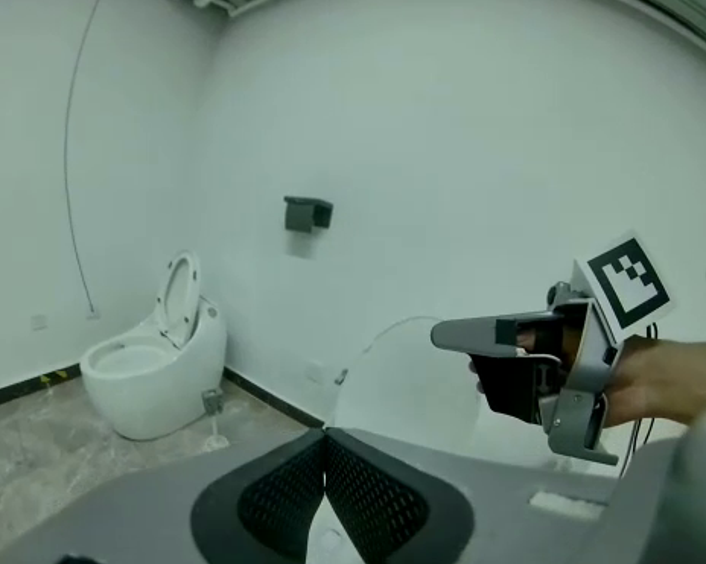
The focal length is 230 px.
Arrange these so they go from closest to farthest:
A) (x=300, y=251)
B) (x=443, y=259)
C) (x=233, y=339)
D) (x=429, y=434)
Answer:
(x=429, y=434), (x=443, y=259), (x=300, y=251), (x=233, y=339)

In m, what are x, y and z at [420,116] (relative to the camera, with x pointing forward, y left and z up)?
(0.785, -0.266, 0.635)

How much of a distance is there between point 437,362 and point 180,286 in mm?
1084

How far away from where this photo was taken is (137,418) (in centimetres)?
61.2

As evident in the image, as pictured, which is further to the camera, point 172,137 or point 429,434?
point 172,137

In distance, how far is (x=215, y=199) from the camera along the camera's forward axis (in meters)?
1.187

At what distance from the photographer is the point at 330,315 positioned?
97.4 cm

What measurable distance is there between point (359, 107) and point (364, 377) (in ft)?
3.394

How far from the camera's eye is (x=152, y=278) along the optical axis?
1.255 metres

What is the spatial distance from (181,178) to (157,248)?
521mm

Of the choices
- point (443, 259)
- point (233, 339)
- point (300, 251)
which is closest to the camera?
point (443, 259)

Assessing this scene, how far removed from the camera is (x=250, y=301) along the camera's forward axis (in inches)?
44.76

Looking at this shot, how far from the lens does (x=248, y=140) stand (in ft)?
3.526

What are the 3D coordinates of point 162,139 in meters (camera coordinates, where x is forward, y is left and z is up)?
(1.095, 1.200, 0.982)

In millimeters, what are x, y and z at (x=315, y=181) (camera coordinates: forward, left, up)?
(955, 154, 437)

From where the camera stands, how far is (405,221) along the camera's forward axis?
0.842 meters

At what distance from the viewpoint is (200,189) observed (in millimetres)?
1237

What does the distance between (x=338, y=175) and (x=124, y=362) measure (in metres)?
1.276

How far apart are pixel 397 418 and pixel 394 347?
20.4 centimetres

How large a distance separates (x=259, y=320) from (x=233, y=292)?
235 mm

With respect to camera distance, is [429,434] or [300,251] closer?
[429,434]

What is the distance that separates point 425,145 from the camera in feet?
2.599

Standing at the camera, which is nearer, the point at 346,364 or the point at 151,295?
the point at 346,364
